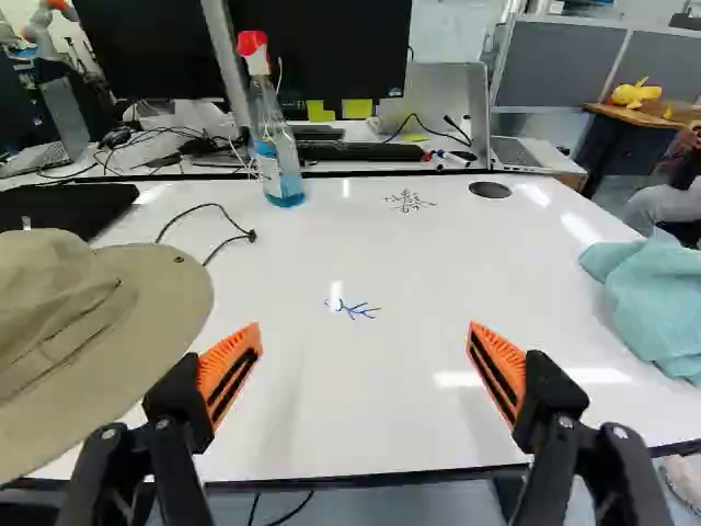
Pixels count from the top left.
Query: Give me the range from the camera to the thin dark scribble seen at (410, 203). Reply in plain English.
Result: From the lens, the thin dark scribble seen at (410, 203) is about 52.8cm away.
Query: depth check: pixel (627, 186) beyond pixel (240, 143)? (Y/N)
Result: Y
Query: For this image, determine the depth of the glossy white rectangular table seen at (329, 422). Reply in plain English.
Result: Measured from the camera, the glossy white rectangular table seen at (329, 422) is 19.7cm away.
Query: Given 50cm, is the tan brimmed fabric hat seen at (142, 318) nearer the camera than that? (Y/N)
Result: Y
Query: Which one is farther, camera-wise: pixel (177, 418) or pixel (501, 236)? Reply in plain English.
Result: Between pixel (177, 418) and pixel (501, 236), the one lying at greater depth is pixel (501, 236).
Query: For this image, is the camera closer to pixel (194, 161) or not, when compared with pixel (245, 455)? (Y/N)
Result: N
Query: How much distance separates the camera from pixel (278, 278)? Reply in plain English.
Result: Measured from the camera, pixel (278, 278) is 32.6cm away.
